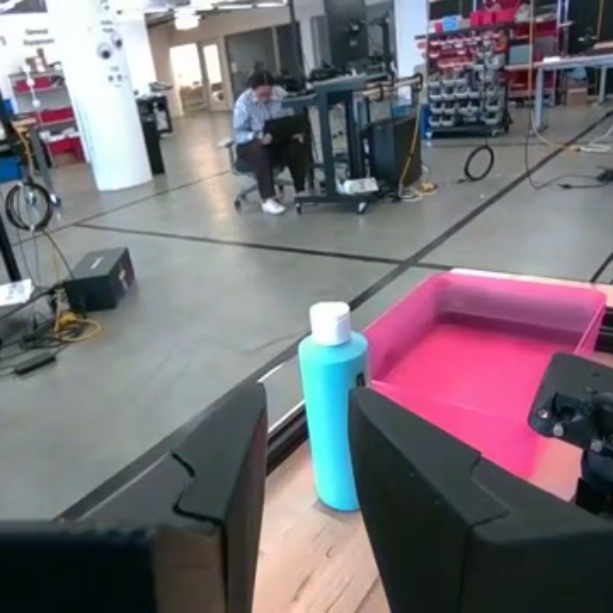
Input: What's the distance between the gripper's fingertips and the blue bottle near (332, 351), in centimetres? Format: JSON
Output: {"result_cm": 27.3}
